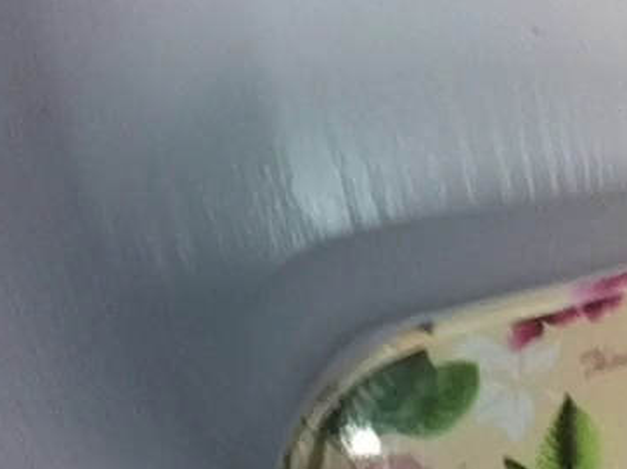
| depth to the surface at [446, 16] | 8.2 cm |
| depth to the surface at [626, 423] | 10.3 cm |
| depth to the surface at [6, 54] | 7.2 cm |
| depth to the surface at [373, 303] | 9.2 cm |
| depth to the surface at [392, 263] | 9.1 cm |
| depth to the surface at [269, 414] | 9.3 cm |
